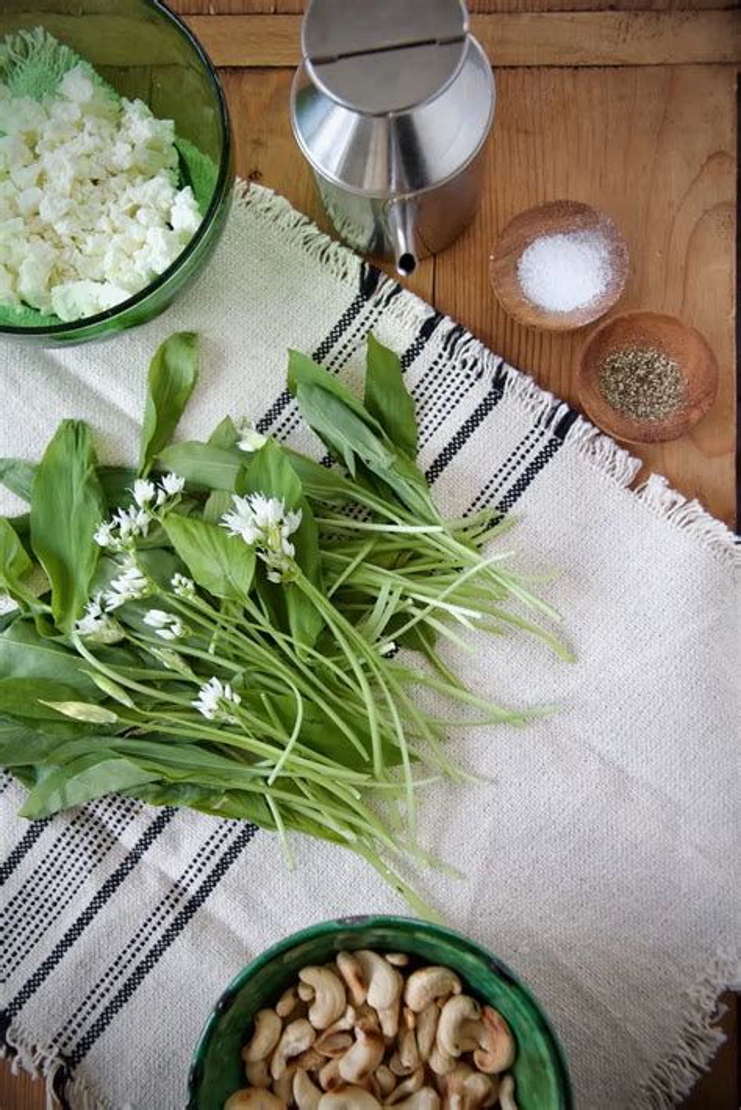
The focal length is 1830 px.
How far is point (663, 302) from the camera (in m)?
0.85
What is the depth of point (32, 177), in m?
0.83
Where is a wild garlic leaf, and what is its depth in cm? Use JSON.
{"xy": [68, 519], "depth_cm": 80.6}
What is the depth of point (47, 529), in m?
0.81
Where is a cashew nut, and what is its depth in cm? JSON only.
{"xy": [494, 1043], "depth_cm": 74.7}
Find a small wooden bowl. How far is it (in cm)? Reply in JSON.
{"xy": [666, 344], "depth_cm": 84.5}
